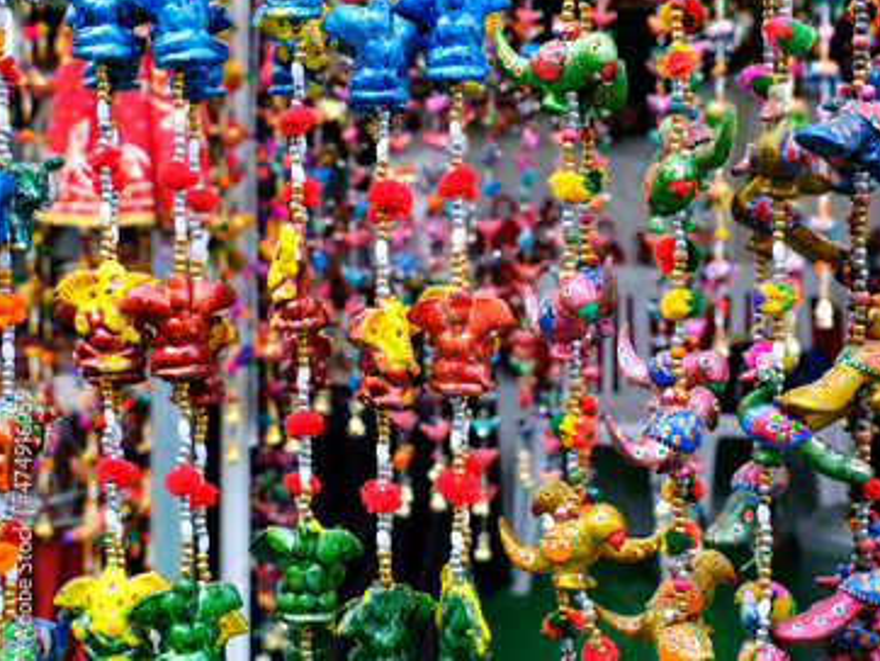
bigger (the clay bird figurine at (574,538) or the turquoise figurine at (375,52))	The clay bird figurine
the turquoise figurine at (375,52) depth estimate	81.7 centimeters
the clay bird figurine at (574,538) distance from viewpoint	82.5 centimeters
